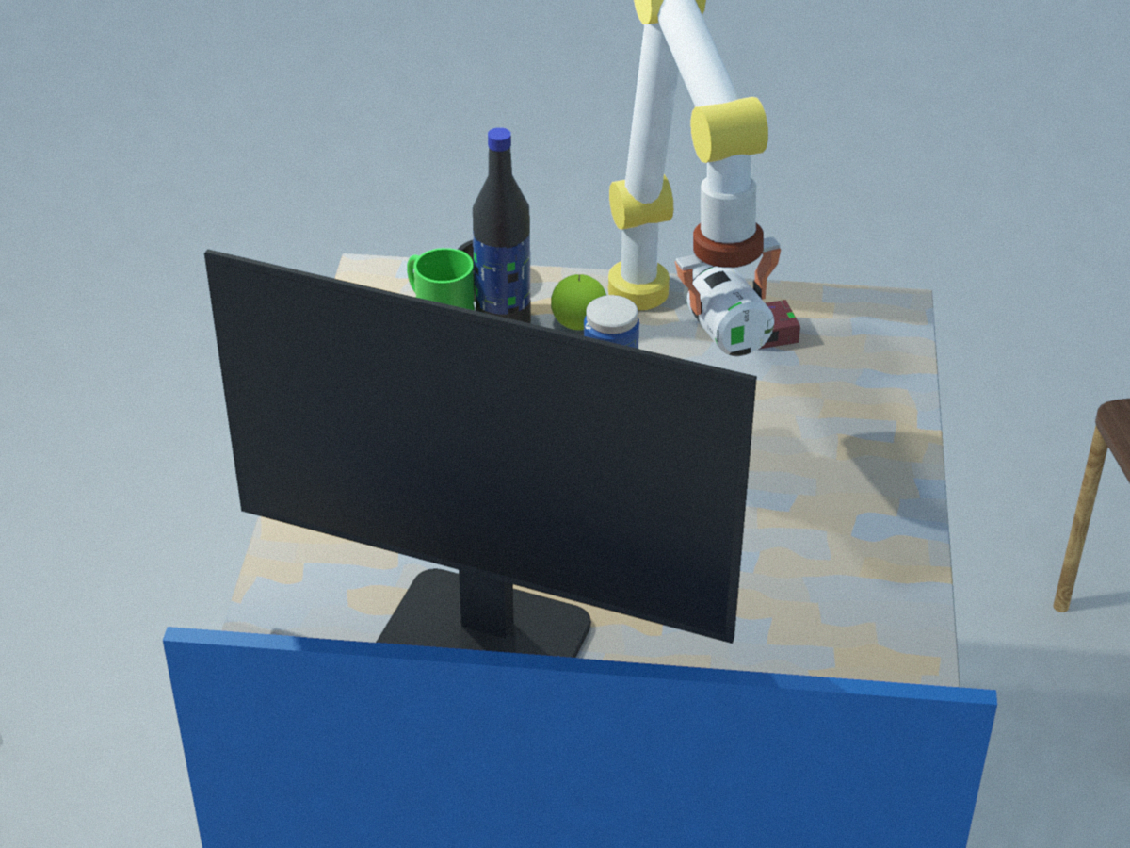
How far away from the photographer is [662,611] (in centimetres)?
208.5

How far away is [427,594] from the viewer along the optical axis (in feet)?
7.461

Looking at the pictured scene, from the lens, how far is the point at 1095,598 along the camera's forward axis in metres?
3.500

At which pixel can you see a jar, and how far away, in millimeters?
(731, 310), 2317 millimeters

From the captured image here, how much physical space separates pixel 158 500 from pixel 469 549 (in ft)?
5.553

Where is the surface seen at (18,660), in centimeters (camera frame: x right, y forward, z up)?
(-94.9, 338.1, -41.0)

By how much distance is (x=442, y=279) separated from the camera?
2.677 m

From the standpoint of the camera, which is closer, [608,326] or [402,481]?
[402,481]

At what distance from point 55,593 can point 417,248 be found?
122.1cm

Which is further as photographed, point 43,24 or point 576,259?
point 43,24

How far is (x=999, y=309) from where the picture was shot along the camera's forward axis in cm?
415.2

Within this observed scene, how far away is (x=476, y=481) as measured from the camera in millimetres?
2063

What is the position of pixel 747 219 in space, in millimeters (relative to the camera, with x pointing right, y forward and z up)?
(213, 2277, 240)

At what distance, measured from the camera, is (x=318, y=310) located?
198.9 cm

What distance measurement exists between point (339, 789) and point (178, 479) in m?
1.671

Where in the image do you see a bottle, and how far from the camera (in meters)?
(502, 237), 2.552 meters

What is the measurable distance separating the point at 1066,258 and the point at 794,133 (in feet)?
2.477

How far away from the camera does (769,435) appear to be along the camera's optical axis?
8.220ft

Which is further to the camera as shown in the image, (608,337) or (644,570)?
(608,337)
